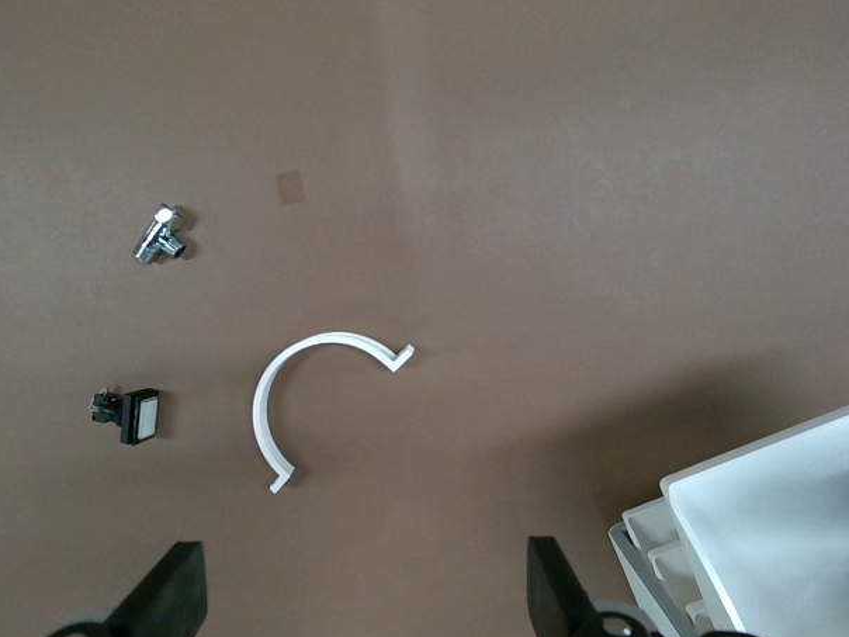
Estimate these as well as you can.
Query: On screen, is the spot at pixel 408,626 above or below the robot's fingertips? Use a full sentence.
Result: In the photo, the spot at pixel 408,626 is below the robot's fingertips.
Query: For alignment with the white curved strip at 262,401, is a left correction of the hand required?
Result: Yes.
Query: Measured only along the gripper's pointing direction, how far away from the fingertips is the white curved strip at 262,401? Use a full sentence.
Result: The gripper's remaining advance to be level with the white curved strip at 262,401 is 0.366 meters.
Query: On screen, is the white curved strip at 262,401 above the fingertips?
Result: Yes.
